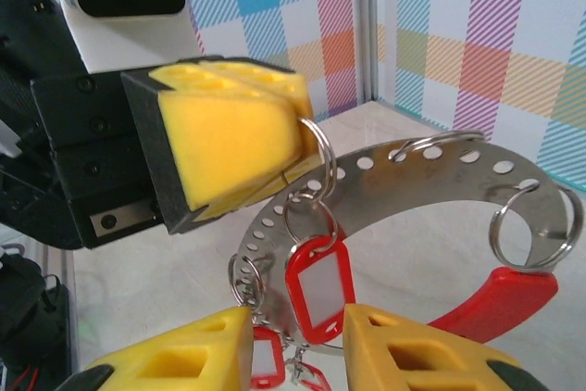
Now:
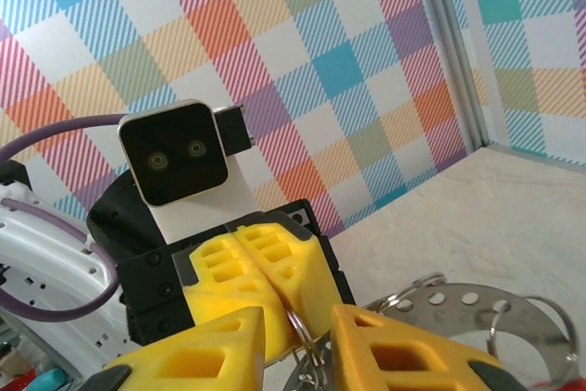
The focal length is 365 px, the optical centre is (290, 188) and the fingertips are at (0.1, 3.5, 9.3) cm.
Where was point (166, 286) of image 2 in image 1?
[99, 121]
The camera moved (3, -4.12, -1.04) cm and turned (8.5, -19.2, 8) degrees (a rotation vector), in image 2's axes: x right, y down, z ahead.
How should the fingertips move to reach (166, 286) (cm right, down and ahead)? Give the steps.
In image 1: (99, 121)
Lens distortion: small
With the camera's turn undone = (99, 121) rotated by (-8.5, 19.2, -8) degrees = (234, 196)
Parallax in y = 196 − 286 = -90 px
Pixels from centre = 196 − 188 = 8 px
Depth = (focal length × move down − pixels from centre × move ahead) / parallax = (365 × (-4.12) − 8 × (-1.04)) / (-90) = (-1503.8 − (-8.32)) / (-90) = -1495.48 / (-90) = 16.6 cm
Right of the camera = (x − centre x) × depth / focal length = (166 − 290) × 16.6 / 365 = -5.6 cm
Down from the camera = (y − centre y) × depth / focal length = (286 − 188) × 16.6 / 365 = 4.5 cm
From the fingertips = (right, down, depth) − fingertips = (-5.6, 4.5, 16.6) − (0.1, 3.5, 9.3) = (-5.7, 1.0, 7.3) cm
Would the fingertips close on that exact spot? no
